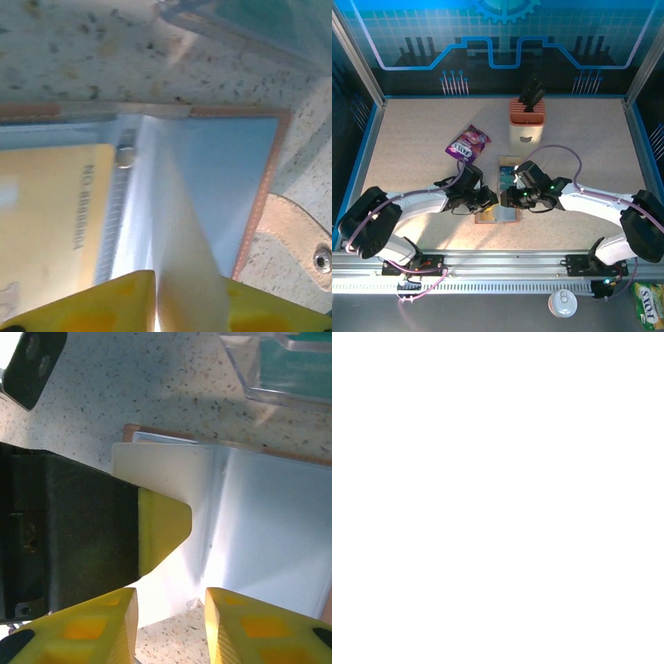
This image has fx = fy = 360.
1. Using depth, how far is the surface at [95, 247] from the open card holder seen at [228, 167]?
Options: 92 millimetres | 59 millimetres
59 millimetres
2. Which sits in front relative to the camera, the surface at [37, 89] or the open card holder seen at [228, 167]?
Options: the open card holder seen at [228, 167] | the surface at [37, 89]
the surface at [37, 89]
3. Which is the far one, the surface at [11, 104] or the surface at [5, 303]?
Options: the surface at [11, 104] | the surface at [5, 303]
the surface at [5, 303]
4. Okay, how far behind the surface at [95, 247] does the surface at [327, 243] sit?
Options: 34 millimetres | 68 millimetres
34 millimetres
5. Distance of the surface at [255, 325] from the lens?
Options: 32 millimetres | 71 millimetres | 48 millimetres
71 millimetres
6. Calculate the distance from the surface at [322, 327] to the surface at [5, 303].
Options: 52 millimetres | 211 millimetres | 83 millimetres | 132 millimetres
83 millimetres
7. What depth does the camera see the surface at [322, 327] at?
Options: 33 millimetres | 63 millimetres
63 millimetres
